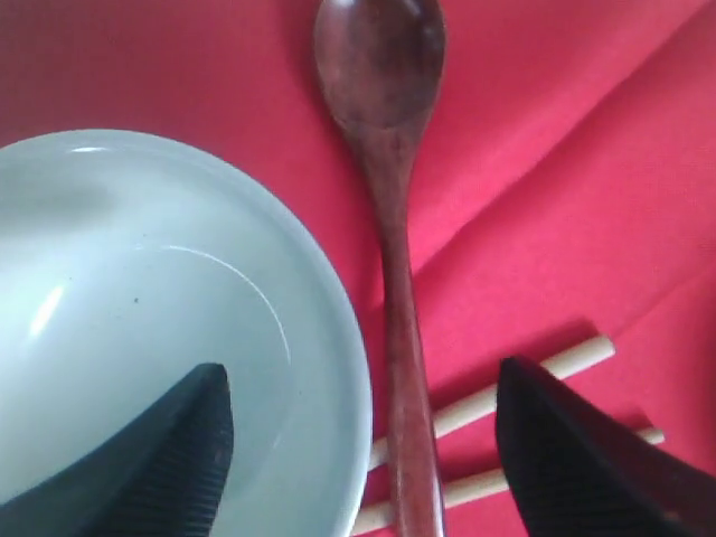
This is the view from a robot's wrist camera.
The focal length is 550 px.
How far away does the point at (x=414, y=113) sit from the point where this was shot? 17 cm
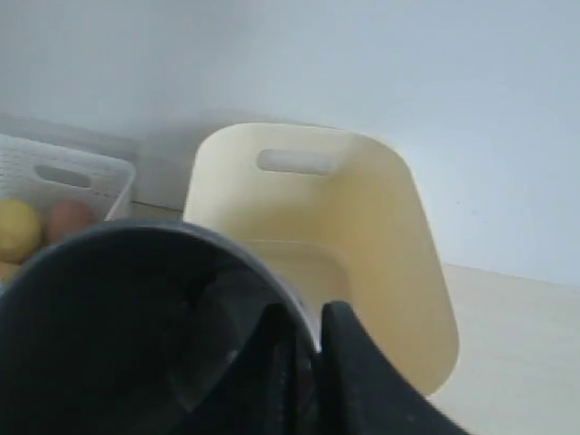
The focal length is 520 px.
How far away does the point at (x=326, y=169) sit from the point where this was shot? 48 cm
